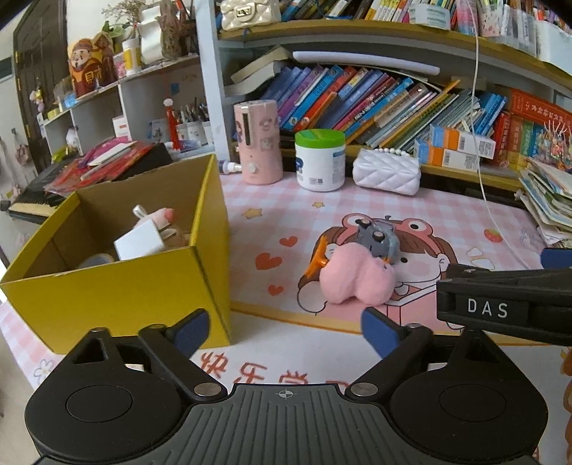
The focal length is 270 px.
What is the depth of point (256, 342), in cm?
23.9
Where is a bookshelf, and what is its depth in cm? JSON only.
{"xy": [393, 39], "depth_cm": 41.3}
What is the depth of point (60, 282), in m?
0.157
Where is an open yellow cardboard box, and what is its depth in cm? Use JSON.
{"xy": [143, 283], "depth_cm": 17.3}
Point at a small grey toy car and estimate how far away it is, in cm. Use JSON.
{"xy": [379, 241], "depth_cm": 29.0}
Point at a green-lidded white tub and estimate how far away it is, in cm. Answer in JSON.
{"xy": [320, 161], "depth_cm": 43.4}
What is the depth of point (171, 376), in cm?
6.3
